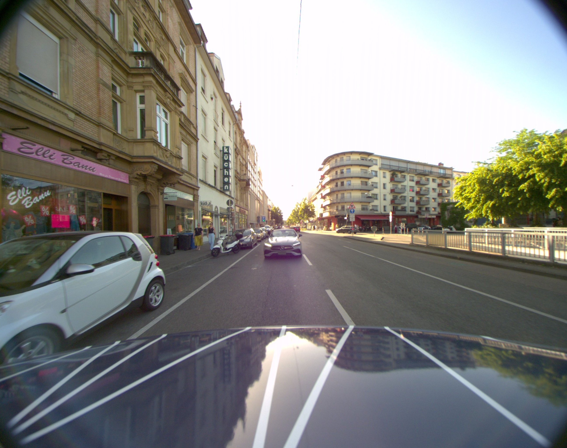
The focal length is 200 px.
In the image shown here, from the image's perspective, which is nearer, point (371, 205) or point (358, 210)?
point (358, 210)

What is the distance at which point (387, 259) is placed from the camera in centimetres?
946

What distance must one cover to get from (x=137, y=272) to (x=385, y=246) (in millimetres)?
15355

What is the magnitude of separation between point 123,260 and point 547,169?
2418cm

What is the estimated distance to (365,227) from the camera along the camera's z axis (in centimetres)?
4378

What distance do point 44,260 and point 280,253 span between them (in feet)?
25.1

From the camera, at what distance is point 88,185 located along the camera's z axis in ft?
22.6

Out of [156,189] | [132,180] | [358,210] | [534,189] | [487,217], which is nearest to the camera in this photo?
[132,180]

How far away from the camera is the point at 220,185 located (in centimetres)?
2114

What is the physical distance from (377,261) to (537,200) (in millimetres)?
15682

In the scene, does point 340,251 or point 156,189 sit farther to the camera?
point 340,251

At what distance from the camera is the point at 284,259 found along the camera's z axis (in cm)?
977

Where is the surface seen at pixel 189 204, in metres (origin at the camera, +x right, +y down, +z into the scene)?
(-6.78, -1.56, 14.26)

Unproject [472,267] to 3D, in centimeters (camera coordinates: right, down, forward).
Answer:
(735, 160, 778)

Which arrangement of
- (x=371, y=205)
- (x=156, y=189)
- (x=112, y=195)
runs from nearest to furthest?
(x=112, y=195)
(x=156, y=189)
(x=371, y=205)

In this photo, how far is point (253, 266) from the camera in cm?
840

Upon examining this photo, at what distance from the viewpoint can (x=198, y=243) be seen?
41.4 ft

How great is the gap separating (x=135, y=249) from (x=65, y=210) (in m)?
5.78

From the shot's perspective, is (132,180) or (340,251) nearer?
(132,180)

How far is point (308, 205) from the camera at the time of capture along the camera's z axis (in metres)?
65.7

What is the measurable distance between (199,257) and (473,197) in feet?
74.2

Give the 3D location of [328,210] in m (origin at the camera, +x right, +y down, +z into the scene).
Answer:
(11.89, -4.35, 54.54)

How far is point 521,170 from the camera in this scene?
15354 millimetres
